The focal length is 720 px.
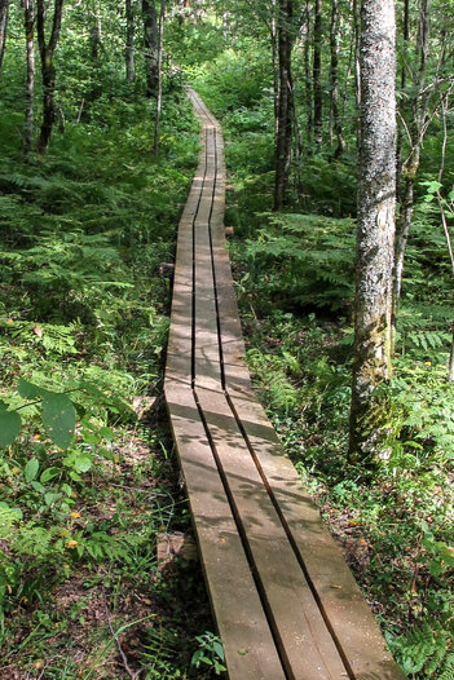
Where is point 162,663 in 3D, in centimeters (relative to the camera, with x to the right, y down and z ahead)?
(-33, 164, 389)

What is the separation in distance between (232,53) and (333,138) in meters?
18.0

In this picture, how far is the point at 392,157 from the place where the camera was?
5018 mm

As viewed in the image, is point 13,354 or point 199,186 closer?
point 13,354

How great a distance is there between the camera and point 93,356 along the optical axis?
7.23 meters

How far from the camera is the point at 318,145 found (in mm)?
15979

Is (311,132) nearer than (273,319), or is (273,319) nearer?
(273,319)

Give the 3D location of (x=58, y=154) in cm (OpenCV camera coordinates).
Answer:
(-360, -402, 1520)

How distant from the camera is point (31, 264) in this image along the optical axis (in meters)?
9.20

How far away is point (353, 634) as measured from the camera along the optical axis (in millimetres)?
3656

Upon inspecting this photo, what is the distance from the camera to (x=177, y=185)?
1565cm

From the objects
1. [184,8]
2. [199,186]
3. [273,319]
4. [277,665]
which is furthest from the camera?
[184,8]

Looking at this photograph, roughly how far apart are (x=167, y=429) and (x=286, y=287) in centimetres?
360

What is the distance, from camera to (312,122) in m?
16.5

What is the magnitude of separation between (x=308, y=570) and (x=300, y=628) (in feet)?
1.54

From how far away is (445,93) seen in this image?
221 inches

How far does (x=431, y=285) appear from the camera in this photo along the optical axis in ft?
27.7

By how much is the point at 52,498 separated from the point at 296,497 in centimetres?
159

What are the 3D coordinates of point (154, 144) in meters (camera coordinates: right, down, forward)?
(-1.85, -5.06, 18.13)

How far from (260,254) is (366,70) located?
505 cm

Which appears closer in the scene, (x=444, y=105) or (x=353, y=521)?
(x=353, y=521)

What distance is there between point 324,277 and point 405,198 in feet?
6.17

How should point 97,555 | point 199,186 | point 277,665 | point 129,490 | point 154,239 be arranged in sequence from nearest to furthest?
point 277,665, point 97,555, point 129,490, point 154,239, point 199,186
